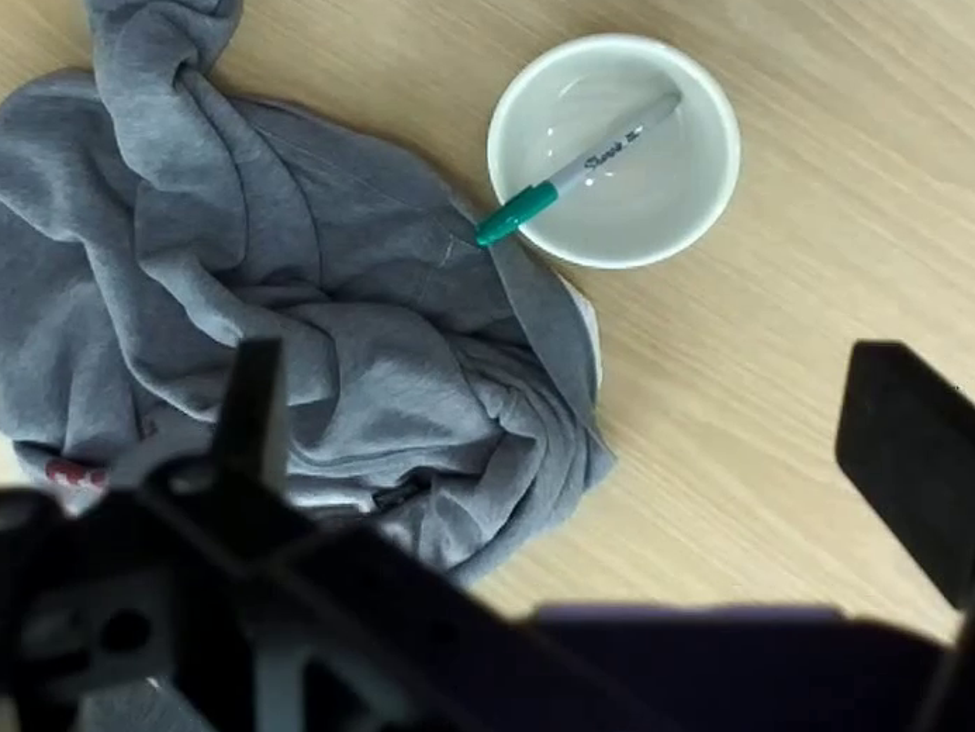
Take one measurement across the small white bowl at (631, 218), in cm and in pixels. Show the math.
Physical size ≈ 13.1 cm
Edges: (487, 151), (740, 151)
Apparent size = 740 − 487 = 253 px
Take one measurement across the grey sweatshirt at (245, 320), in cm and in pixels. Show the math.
Physical size ≈ 42.5 cm
Edges: (31, 83), (476, 575)
Apparent size = √((476 − 31)² + (575 − 83)²) = 663 px
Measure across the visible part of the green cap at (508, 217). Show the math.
Physical size ≈ 5.2 cm
Edges: (476, 242), (552, 185)
Apparent size = √((552 − 476)² + (242 − 185)²) = 95 px
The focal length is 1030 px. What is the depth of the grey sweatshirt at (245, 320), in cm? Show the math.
Depth = focal length × physical size ÷ apparent size = 1030 × 42.5 ÷ 663 = 66.0 cm
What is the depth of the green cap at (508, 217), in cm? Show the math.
Depth = focal length × physical size ÷ apparent size = 1030 × 5.2 ÷ 95 = 56.4 cm
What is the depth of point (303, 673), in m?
0.095
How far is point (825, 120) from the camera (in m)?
0.574
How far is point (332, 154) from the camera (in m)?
0.642
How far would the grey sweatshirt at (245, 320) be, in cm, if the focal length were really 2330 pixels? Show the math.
Depth = focal length × physical size ÷ apparent size = 2330 × 42.5 ÷ 663 = 149.4 cm
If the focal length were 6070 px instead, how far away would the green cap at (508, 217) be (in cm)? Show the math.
Depth = focal length × physical size ÷ apparent size = 6070 × 5.2 ÷ 95 = 332.3 cm
